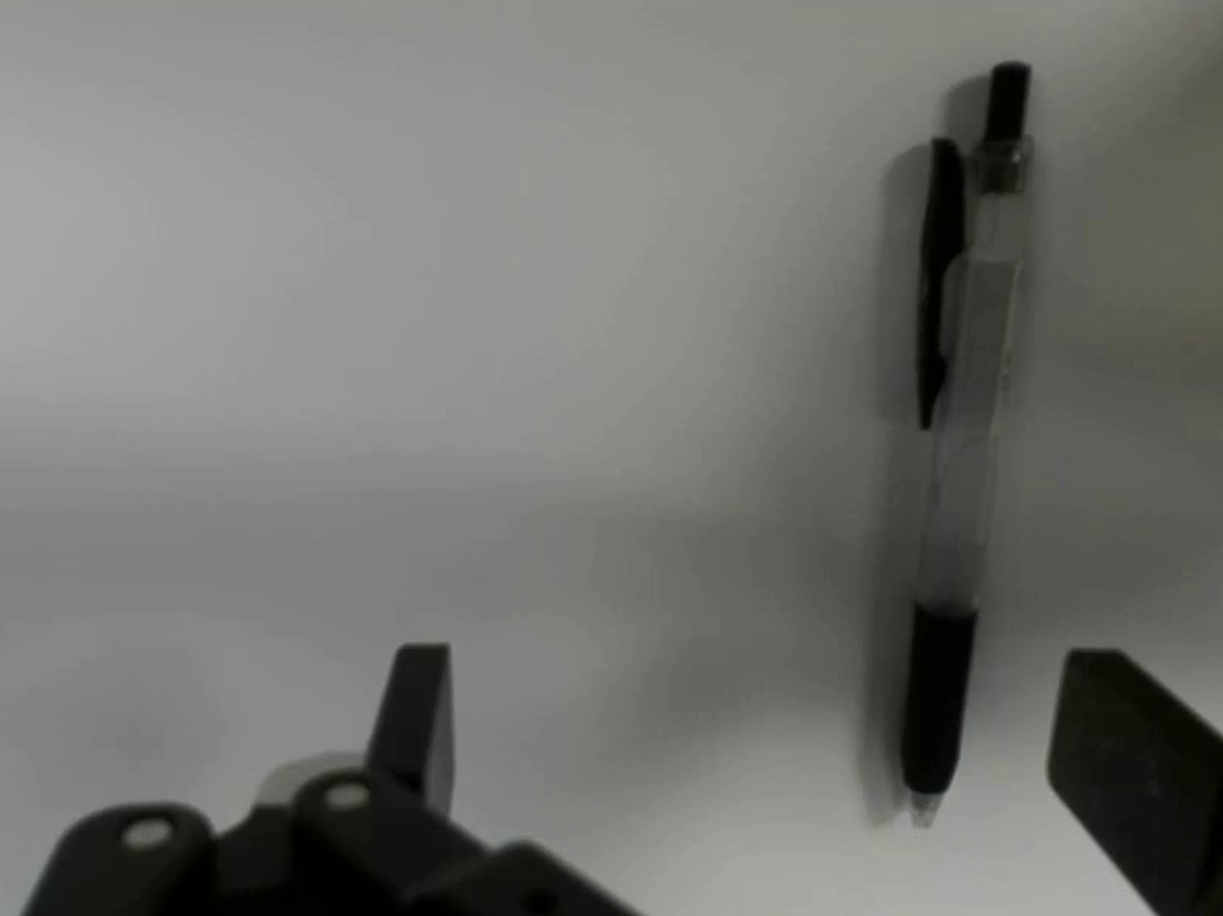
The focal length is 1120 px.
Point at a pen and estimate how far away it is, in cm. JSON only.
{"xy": [969, 265], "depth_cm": 17.1}
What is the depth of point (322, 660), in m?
0.217
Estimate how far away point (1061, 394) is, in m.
0.189
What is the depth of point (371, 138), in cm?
17.5
